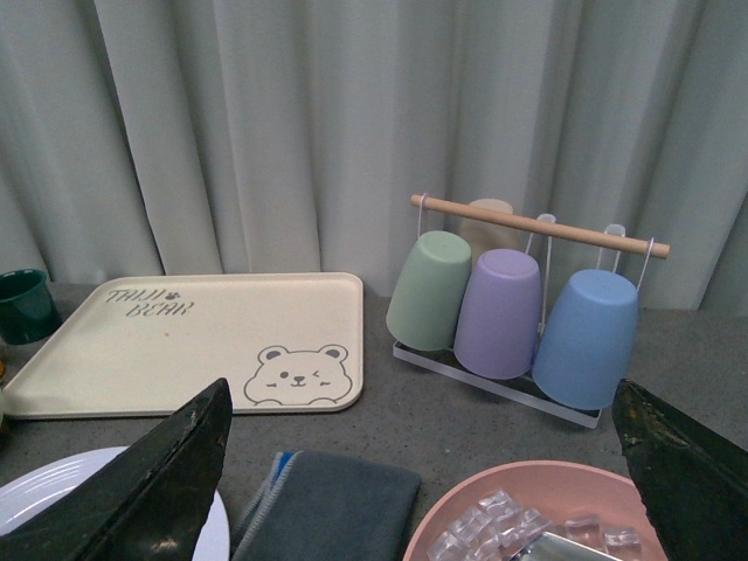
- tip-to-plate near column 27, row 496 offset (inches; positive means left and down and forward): +11, +10, +6
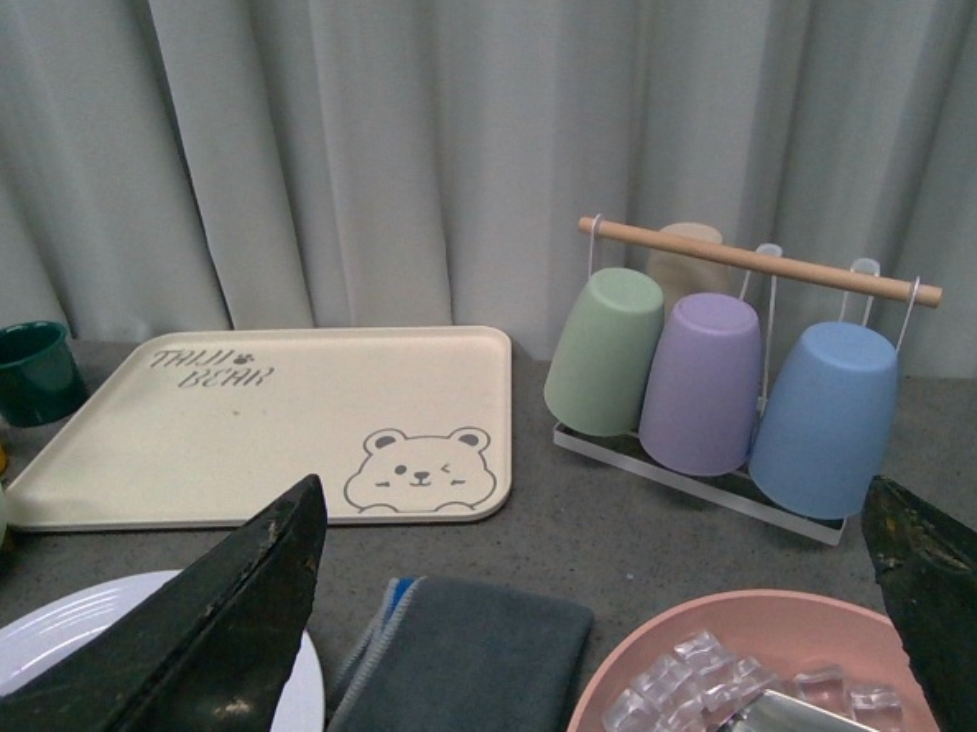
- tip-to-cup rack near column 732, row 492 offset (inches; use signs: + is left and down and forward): -6, +10, +11
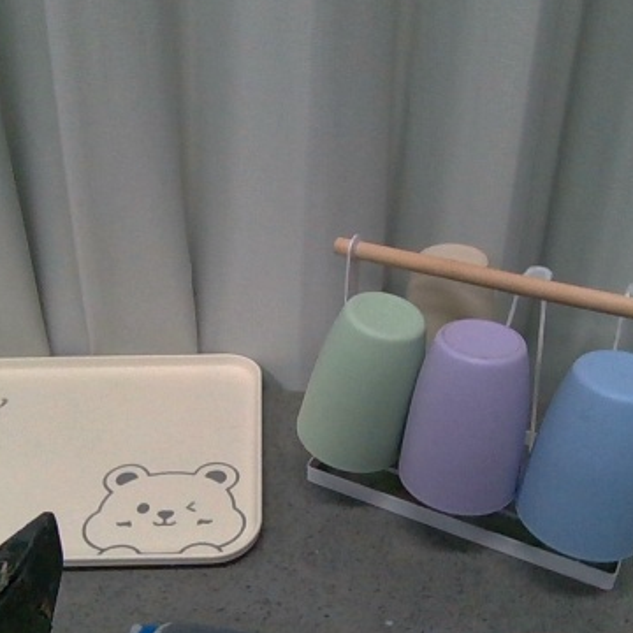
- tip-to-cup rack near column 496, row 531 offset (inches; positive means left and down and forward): -6, +10, +11
